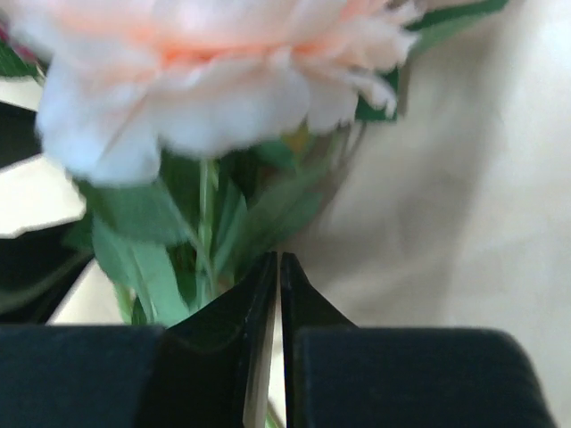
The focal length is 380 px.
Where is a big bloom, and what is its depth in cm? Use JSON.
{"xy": [193, 76], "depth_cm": 9.5}
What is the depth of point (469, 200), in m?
0.12
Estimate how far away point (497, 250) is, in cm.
12.0
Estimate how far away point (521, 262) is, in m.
0.12
